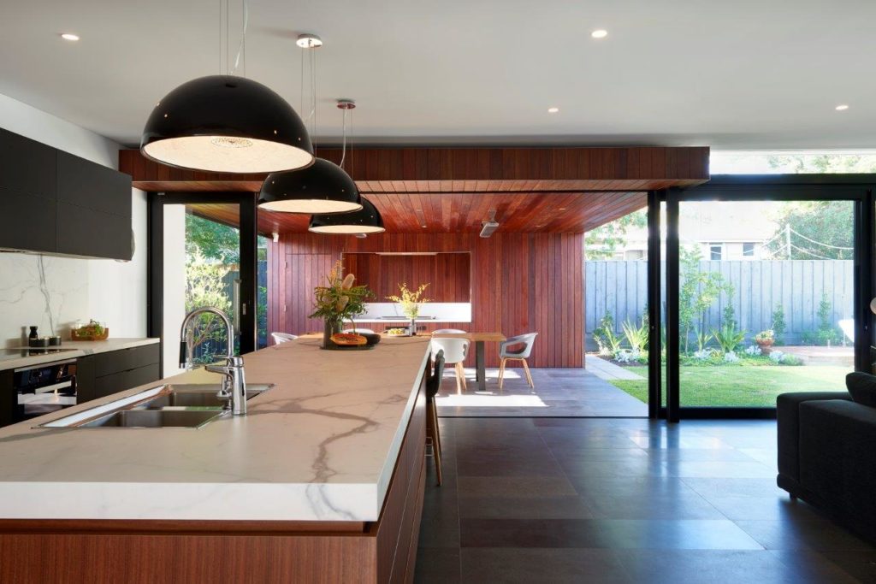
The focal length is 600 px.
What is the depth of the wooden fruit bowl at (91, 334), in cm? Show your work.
Endpoints: (70, 334), (108, 334)
Actual span ≈ 31.3 cm
Span in the image = 108 - 70 = 38 px
Distance = focal length * actual span / span in the image = 600 * 31.3 / 38 = 494.2 cm
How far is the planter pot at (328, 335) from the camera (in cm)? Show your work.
Endpoints: (332, 319), (330, 349)
Actual span ≈ 18.8 cm
Span in the image = sqrt((332 - 330)^2 + (349 - 319)^2) = 30 px
Distance = focal length * actual span / span in the image = 600 * 18.8 / 30 = 376.0 cm
